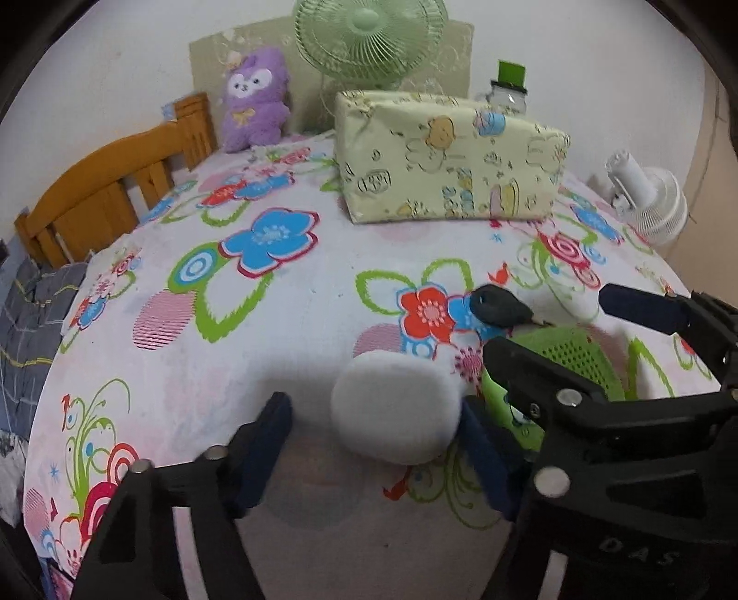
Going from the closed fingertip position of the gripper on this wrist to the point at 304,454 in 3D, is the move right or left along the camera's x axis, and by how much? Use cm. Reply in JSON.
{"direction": "left", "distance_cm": 2.8}

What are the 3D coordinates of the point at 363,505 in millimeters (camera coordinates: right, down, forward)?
(-3, 73, 97)

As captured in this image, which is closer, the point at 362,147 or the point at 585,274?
the point at 362,147

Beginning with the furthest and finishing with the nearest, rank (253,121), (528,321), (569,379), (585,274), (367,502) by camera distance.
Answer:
(253,121), (585,274), (528,321), (367,502), (569,379)

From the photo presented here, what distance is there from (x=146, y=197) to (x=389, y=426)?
0.792 m

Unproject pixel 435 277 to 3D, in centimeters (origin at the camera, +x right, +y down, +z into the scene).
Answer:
(4.2, -2.9, 18.0)

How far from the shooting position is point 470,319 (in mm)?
158

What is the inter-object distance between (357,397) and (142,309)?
7.31 inches

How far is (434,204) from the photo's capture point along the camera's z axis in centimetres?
21.1

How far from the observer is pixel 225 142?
16.05 inches

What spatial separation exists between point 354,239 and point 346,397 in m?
0.137

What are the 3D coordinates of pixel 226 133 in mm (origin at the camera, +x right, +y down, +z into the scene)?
(-273, -357, 394)

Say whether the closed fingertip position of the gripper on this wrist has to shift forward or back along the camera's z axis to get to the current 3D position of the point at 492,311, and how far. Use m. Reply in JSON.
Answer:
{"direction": "forward", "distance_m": 0.027}

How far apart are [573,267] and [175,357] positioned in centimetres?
30.2

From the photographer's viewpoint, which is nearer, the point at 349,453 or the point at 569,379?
the point at 569,379

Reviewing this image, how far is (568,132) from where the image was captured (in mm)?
496

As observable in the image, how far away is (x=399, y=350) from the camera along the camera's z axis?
0.145 m

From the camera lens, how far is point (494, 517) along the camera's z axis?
90 mm

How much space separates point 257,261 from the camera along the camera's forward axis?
7.65 inches

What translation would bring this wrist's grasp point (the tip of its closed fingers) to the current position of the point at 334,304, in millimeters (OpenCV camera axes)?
(-22, -45, 34)

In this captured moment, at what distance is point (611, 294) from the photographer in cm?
12.0

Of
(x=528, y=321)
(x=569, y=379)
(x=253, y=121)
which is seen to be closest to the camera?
(x=569, y=379)

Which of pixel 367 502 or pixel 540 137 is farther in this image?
pixel 540 137

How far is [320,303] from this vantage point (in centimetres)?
16.5

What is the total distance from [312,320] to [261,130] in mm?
449

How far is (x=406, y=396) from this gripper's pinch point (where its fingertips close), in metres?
0.035
